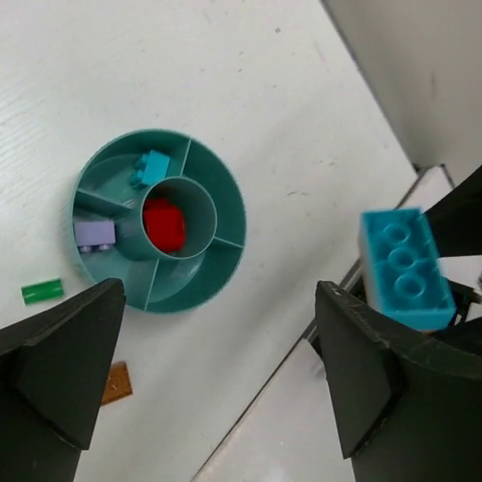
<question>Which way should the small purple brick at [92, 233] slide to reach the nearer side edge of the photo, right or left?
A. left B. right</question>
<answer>A. left</answer>
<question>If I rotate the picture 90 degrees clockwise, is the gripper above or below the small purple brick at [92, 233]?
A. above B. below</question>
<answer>B. below</answer>
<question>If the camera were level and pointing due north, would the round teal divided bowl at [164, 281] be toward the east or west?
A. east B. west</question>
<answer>B. west</answer>
